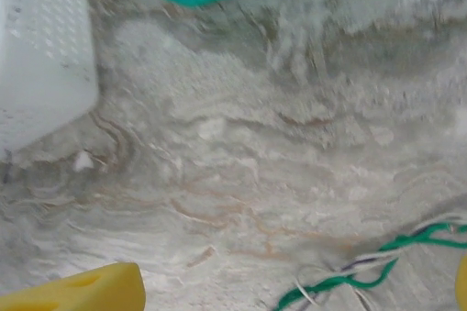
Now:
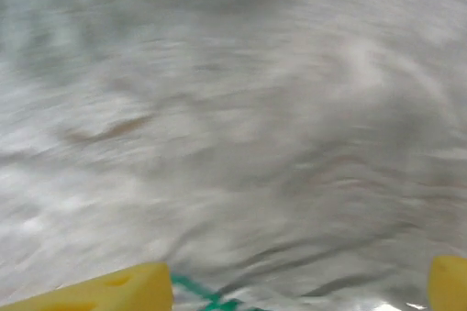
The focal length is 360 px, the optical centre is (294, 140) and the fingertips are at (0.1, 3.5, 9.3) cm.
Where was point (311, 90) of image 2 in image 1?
[430, 127]
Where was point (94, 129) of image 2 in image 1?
[302, 119]
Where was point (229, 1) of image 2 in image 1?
[395, 70]
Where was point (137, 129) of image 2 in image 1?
[326, 125]
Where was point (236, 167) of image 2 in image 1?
[375, 157]
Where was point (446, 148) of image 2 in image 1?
out of view
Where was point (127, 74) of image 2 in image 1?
[328, 95]
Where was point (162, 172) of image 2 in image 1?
[334, 150]
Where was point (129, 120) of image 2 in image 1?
[322, 119]
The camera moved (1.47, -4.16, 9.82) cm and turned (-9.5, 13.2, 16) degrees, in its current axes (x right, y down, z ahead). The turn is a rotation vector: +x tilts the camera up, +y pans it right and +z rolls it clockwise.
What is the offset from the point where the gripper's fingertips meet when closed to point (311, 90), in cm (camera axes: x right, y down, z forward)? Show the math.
Match in image 1: (430, 127)
Lens distortion: small
With the camera's turn undone = (430, 127) rotated by (9.5, -13.2, -16) degrees = (328, 44)
Parallax in y = 44 - 90 = -46 px
Pixels from centre = 44 - 140 = -96 px
Depth = (focal length * move down - pixels from centre * move ahead) / parallax = (360 * (-4.16) - (-96) * 9.82) / (-46) = (-1497.6 - (-942.72)) / (-46) = -554.88 / (-46) = 12.1 cm
Right of the camera = (x - centre x) * depth / focal length = (311 - 294) * 12.1 / 360 = 0.6 cm
Down from the camera = (y - centre y) * depth / focal length = (90 - 140) * 12.1 / 360 = -1.7 cm
Offset = (right, down, depth) - fingertips = (0.6, -1.7, 12.1) - (0.1, 3.5, 9.3) = (0.5, -5.2, 2.8) cm
Between the fingers? no
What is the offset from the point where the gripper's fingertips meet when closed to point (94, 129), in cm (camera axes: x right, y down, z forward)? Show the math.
Match in image 1: (302, 119)
Lens distortion: small
With the camera's turn undone = (302, 119) rotated by (9.5, -13.2, -16) degrees = (203, 68)
Parallax in x = 203 - 94 = 109 px
Pixels from centre = 203 - 294 = -91 px
Depth = (focal length * move right - pixels from centre * move ahead) / parallax = (360 * 1.47 - (-91) * 9.82) / 109 = (529.2 - (-893.62)) / 109 = 1422.82 / 109 = 13.1 cm
Right of the camera = (x - centre x) * depth / focal length = (94 - 294) * 13.1 / 360 = -7.3 cm
Down from the camera = (y - centre y) * depth / focal length = (129 - 140) * 13.1 / 360 = -0.4 cm
Offset = (right, down, depth) - fingertips = (-7.3, -0.4, 13.1) - (0.1, 3.5, 9.3) = (-7.4, -3.9, 3.8) cm
Between the fingers? no
